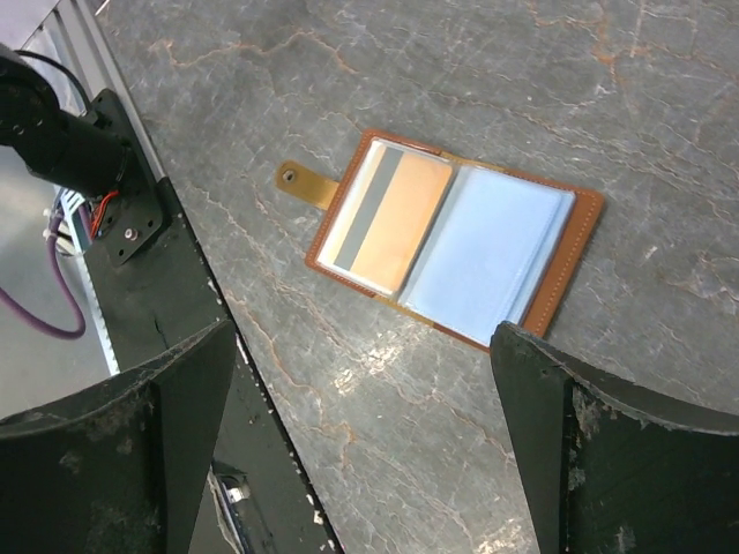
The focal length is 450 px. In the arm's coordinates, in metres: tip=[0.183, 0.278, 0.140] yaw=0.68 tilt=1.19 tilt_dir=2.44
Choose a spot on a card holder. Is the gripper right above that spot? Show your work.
Card holder: at (468, 245)
Where the gripper would land: (456, 361)
Offset right in the picture ~ 0.014 m
Offset up in the picture ~ 0.065 m
Picture right, in the arm's axes = (cos(yaw), sin(yaw)) = (cos(0.68), sin(0.68)) = (0.778, 0.629)
Picture up, in the arm's axes = (-sin(yaw), cos(yaw)) = (-0.629, 0.778)
Move = offset right * picture right + offset up * picture up = 0.014 * (0.778, 0.629) + 0.065 * (-0.629, 0.778) = (-0.030, 0.059) m
Goal = tip + move = (0.183, 0.278) + (-0.030, 0.059) = (0.153, 0.337) m
Distance to move = sqrt((-0.030)**2 + 0.059**2) = 0.066 m
Lined up (within 0.02 m)? 0.066 >= 0.02, so no
